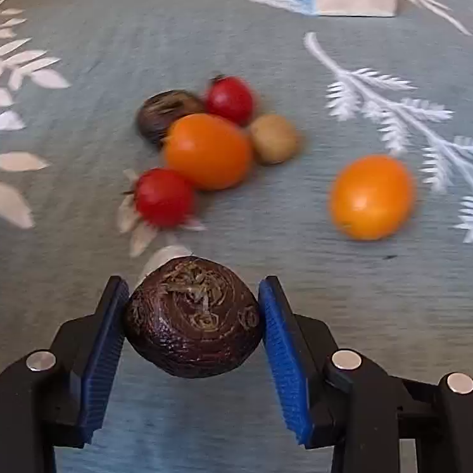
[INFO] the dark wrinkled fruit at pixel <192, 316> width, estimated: 0.037m
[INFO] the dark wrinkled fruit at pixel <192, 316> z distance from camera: 0.102m
